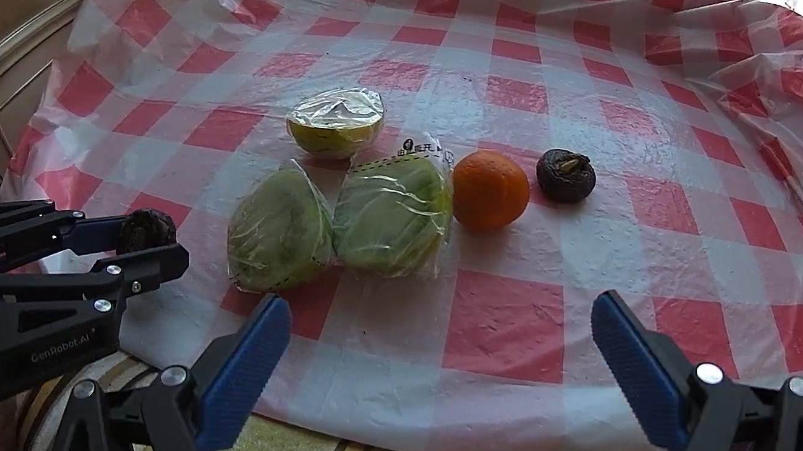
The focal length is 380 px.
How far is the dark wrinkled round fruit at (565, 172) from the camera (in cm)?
24.1
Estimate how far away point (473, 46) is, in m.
0.402
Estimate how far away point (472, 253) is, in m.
0.200
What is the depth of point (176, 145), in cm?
24.3
